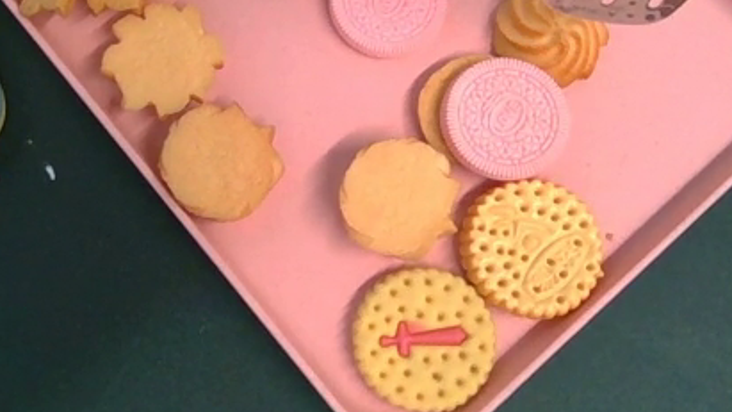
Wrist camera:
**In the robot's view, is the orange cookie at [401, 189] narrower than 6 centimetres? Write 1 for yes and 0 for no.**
1

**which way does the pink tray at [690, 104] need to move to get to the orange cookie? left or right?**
Left

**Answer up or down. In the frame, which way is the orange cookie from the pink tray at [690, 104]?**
Down

